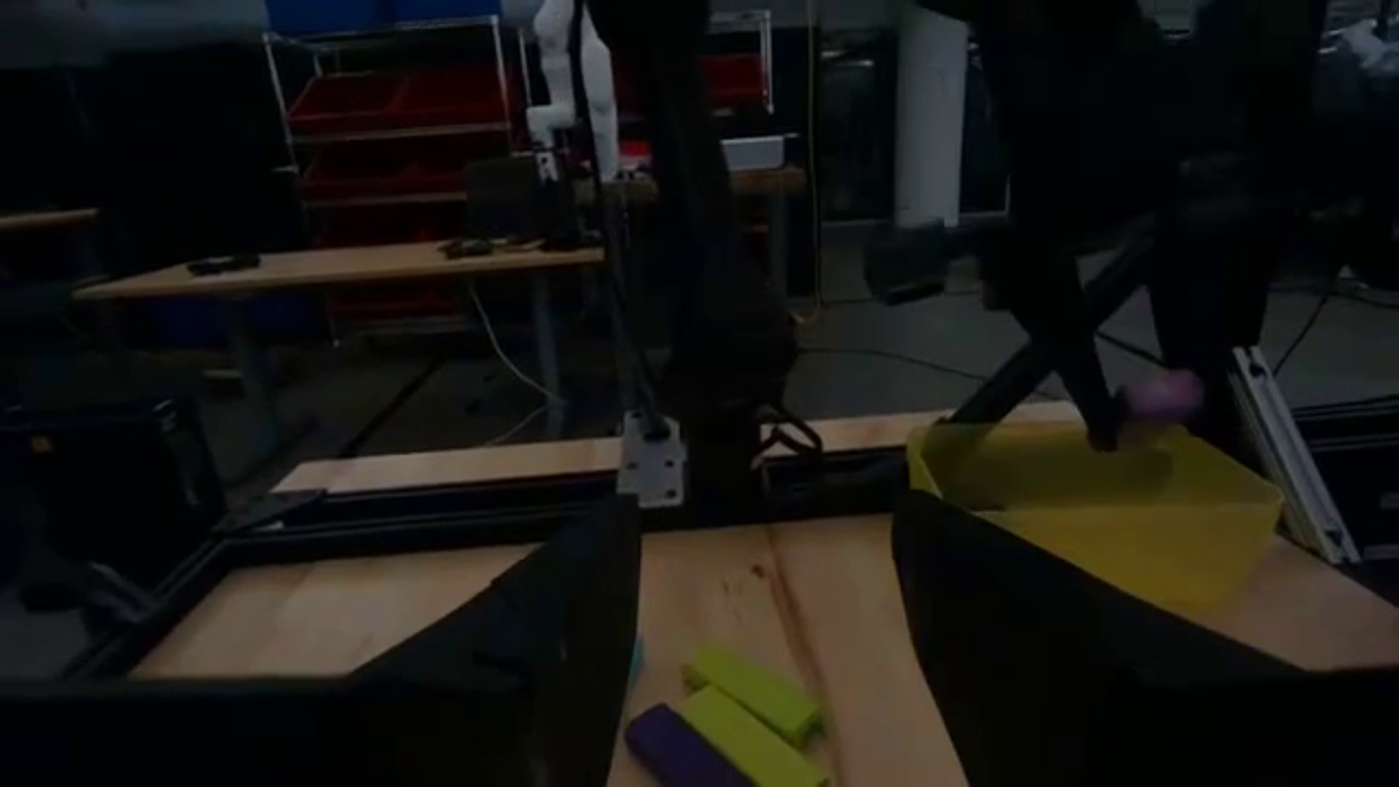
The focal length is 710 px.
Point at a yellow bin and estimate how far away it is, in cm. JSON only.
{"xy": [1159, 514], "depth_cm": 38.2}
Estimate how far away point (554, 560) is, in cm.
7.9
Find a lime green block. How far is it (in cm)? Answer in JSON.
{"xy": [759, 689], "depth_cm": 34.2}
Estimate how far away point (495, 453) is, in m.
0.651
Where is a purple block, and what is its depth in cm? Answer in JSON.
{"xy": [672, 750], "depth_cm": 31.0}
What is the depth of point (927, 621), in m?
0.091
